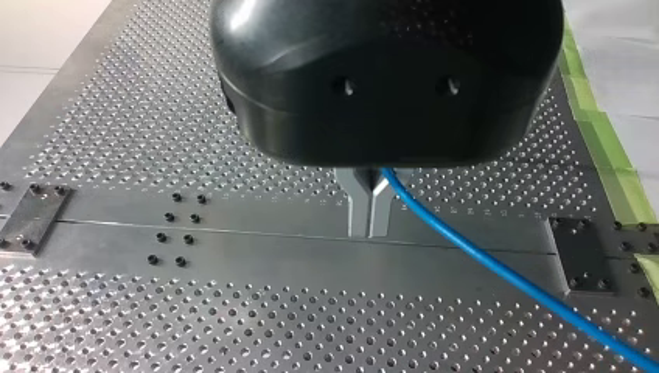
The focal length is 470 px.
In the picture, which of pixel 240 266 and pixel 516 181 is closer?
pixel 240 266

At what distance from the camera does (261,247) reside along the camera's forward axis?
1.742 ft

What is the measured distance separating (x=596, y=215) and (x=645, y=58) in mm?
421

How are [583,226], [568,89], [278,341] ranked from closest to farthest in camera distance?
[278,341], [583,226], [568,89]

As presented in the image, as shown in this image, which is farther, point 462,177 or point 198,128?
point 198,128

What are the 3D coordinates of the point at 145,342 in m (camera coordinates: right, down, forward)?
(-0.182, 0.136, 0.456)

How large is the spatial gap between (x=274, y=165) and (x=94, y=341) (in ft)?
0.94

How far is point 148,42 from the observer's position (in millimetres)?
797

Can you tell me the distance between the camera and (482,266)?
52.4 centimetres

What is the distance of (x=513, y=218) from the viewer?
0.57m

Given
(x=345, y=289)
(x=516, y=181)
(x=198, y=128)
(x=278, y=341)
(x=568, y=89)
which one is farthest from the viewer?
(x=568, y=89)

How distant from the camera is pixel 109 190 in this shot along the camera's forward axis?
58.2cm

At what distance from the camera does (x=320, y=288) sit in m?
0.50

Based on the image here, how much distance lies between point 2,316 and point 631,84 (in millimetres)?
910

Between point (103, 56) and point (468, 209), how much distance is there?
0.62 metres

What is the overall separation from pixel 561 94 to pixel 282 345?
0.57 meters

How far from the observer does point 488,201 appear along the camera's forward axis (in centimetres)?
58.4

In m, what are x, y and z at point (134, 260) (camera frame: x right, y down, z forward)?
(-0.219, 0.065, 0.517)

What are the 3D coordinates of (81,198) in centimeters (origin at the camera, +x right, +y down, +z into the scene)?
(-30.6, -0.4, 57.2)

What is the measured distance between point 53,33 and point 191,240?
54.9cm

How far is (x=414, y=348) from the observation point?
459mm

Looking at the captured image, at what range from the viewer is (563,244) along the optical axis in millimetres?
539
